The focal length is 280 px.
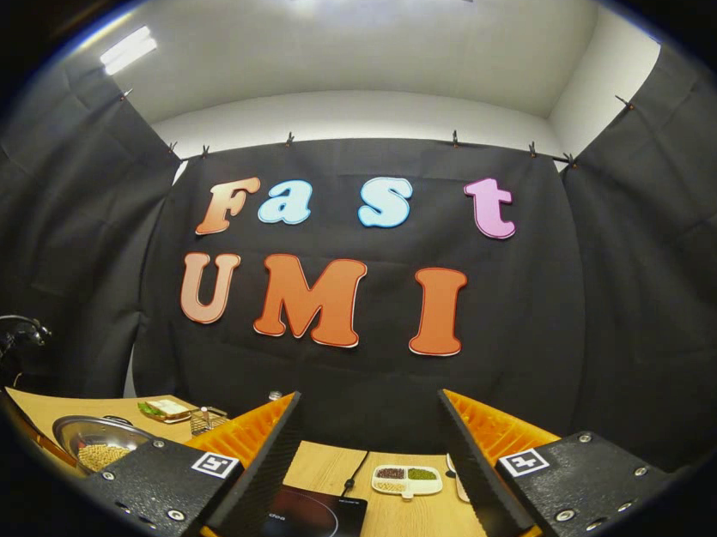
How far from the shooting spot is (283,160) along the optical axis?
0.971m

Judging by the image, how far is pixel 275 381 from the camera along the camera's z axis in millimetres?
726

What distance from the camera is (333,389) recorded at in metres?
0.699

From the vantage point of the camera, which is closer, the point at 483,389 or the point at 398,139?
the point at 483,389

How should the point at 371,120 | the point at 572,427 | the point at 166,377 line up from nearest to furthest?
1. the point at 572,427
2. the point at 166,377
3. the point at 371,120

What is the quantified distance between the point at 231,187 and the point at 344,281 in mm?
643

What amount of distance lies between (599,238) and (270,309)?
1088 millimetres

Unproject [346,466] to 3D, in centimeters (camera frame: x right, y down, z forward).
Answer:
(-3.7, 56.0, 52.0)

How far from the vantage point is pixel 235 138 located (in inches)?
67.82

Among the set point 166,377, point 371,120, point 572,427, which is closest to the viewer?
point 572,427

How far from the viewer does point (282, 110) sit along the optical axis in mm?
1779

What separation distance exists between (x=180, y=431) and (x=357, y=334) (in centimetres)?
61.5

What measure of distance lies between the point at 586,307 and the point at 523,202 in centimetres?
45.3

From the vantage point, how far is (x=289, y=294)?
2.511 ft

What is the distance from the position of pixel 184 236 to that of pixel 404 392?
0.989 metres

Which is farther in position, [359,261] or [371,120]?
[371,120]

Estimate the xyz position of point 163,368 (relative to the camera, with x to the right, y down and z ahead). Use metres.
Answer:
(-0.763, 0.431, 0.802)

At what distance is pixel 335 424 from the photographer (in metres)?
0.677

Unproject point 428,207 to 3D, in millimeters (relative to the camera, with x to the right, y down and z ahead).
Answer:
(209, -212, 797)

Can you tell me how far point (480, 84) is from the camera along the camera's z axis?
5.056 feet

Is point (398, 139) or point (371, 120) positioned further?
point (371, 120)

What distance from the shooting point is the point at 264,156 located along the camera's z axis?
39.51 inches

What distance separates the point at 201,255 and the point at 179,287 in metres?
0.165
